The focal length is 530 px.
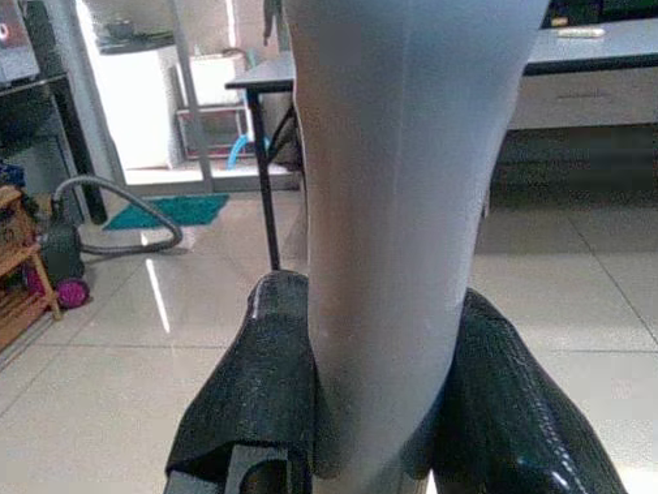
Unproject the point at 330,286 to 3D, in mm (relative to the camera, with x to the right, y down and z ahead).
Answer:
(0, 5, 62)

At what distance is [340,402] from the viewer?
6.8 centimetres

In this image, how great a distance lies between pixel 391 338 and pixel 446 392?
1.7 cm

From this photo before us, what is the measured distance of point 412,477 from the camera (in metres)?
0.077

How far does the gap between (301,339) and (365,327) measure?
0.51 inches

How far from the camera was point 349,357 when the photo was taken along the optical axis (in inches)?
2.54

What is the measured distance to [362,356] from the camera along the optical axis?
0.209ft

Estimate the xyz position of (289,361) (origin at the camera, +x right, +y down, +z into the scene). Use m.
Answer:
(-0.005, 0.015, 0.067)

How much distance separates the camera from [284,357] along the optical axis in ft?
0.221

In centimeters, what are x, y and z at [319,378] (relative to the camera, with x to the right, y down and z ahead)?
(-0.1, 1.7, 6.9)

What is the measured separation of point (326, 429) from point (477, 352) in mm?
23

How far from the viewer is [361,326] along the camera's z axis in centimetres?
6.2

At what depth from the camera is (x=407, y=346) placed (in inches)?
2.47

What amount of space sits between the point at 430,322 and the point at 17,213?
1666 millimetres

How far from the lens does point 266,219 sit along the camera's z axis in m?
1.402

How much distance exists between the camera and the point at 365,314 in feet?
0.200
